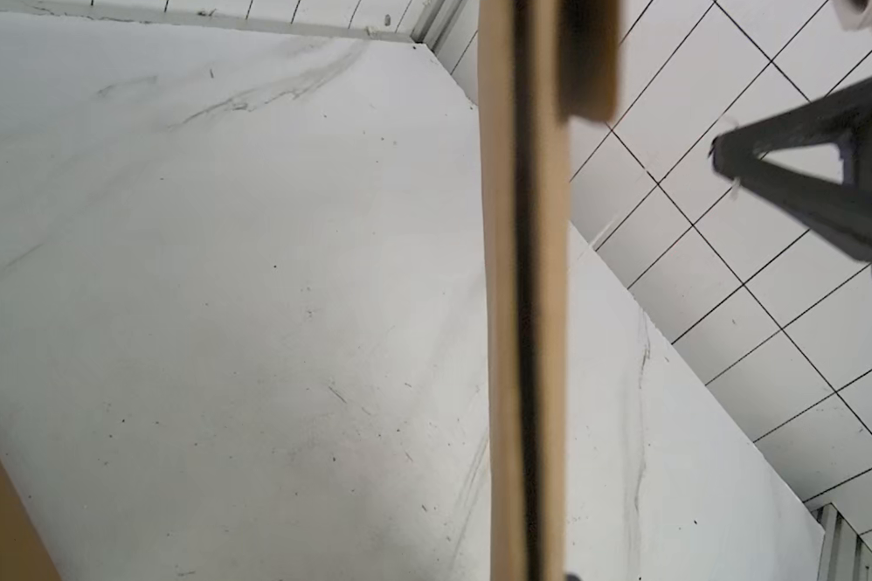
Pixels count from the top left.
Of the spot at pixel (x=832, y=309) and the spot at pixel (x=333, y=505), the spot at pixel (x=333, y=505) is lower.
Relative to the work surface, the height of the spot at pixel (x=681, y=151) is 5.3 inches.
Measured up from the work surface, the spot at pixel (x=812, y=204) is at 10.4 inches.
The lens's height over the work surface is 12.3 inches.
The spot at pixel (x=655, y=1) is 8.5 inches above the work surface.
